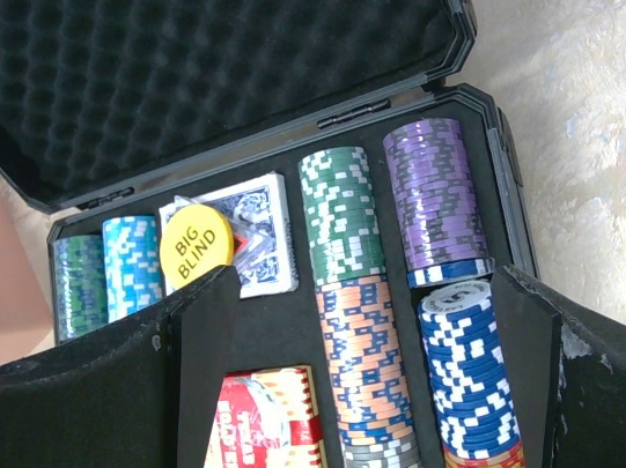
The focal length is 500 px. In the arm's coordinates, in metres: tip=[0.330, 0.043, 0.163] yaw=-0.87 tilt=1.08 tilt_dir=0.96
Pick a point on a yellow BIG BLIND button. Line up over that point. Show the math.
Yellow BIG BLIND button: at (192, 242)
Going straight down, the gripper lands at: (448, 279)
Gap right in the image ≈ -0.142 m
Gap up in the image ≈ 0.022 m
Image right, in the arm's axes = (cos(yaw), sin(yaw)) = (cos(-0.87), sin(-0.87)) = (0.645, -0.764)
Image up, in the arm's axes = (-sin(yaw), cos(yaw)) = (0.764, 0.645)
Move = gap right · image right + gap up · image up = -0.142 · (0.645, -0.764) + 0.022 · (0.764, 0.645) = (-0.075, 0.123) m
Target = tip + move = (0.330, 0.043) + (-0.075, 0.123) = (0.255, 0.166) m
Length of the move = √((-0.075)² + 0.123²) = 0.144 m
Lined up to begin with (within 0.02 m)? 0.144 ≥ 0.02, so no
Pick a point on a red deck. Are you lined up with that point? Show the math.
Red deck: at (258, 436)
Going straight down, the gripper lands at: (448, 279)
Gap right in the image ≈ -0.107 m
Gap up in the image ≈ -0.082 m
Image right, in the arm's axes = (cos(yaw), sin(yaw)) = (cos(-0.87), sin(-0.87)) = (0.645, -0.764)
Image up, in the arm's axes = (-sin(yaw), cos(yaw)) = (0.764, 0.645)
Move = gap right · image right + gap up · image up = -0.107 · (0.645, -0.764) + (-0.082) · (0.764, 0.645) = (-0.132, 0.029) m
Target = tip + move = (0.330, 0.043) + (-0.132, 0.029) = (0.198, 0.072) m
Length of the move = √((-0.132)² + 0.029²) = 0.135 m
Lined up (within 0.02 m)? 0.135 ≥ 0.02, so no
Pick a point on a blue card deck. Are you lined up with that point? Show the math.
Blue card deck: at (265, 228)
Going straight down, the gripper lands at: (448, 279)
Gap right in the image ≈ -0.106 m
Gap up in the image ≈ 0.029 m
Image right, in the arm's axes = (cos(yaw), sin(yaw)) = (cos(-0.87), sin(-0.87)) = (0.645, -0.764)
Image up, in the arm's axes = (-sin(yaw), cos(yaw)) = (0.764, 0.645)
Move = gap right · image right + gap up · image up = -0.106 · (0.645, -0.764) + 0.029 · (0.764, 0.645) = (-0.046, 0.100) m
Target = tip + move = (0.330, 0.043) + (-0.046, 0.100) = (0.284, 0.143) m
Length of the move = √((-0.046)² + 0.100²) = 0.110 m
Lined up (within 0.02 m)? 0.110 ≥ 0.02, so no
